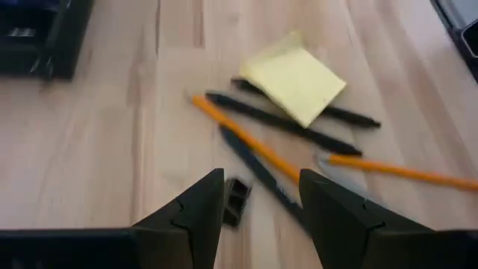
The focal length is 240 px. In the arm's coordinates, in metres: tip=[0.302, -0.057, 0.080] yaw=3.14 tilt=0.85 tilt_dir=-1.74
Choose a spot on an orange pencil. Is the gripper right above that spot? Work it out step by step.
Orange pencil: at (246, 138)
Where the gripper would land: (234, 214)
Error right in the picture ≈ 0.010 m
Error up in the picture ≈ 0.064 m
Picture right, in the arm's axes = (cos(yaw), sin(yaw)) = (cos(3.14), sin(3.14)) = (-1.000, 0.002)
Picture up, in the arm's axes = (-sin(yaw), cos(yaw)) = (-0.002, -1.000)
Move = error right · picture right + error up · picture up = 0.010 · (-1.000, 0.002) + 0.064 · (-0.002, -1.000) = (-0.010, -0.064) m
Target = tip + move = (0.302, -0.057) + (-0.010, -0.064) = (0.292, -0.121) m
Distance to move = √((-0.010)² + (-0.064)²) = 0.065 m
Lined up (within 0.02 m)? 0.065 ≥ 0.02, so no
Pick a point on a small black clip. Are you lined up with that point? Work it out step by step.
Small black clip: at (236, 201)
Where the gripper would land: (234, 214)
Error right in the picture ≈ 0.002 m
Error up in the picture ≈ 0.010 m
Picture right, in the arm's axes = (cos(yaw), sin(yaw)) = (cos(3.14), sin(3.14)) = (-1.000, 0.002)
Picture up, in the arm's axes = (-sin(yaw), cos(yaw)) = (-0.002, -1.000)
Move = error right · picture right + error up · picture up = 0.002 · (-1.000, 0.002) + 0.010 · (-0.002, -1.000) = (-0.002, -0.010) m
Target = tip + move = (0.302, -0.057) + (-0.002, -0.010) = (0.300, -0.067) m
Distance to move = √((-0.002)² + (-0.010)²) = 0.010 m
Lined up (within 0.02 m)? 0.010 < 0.02, so yes
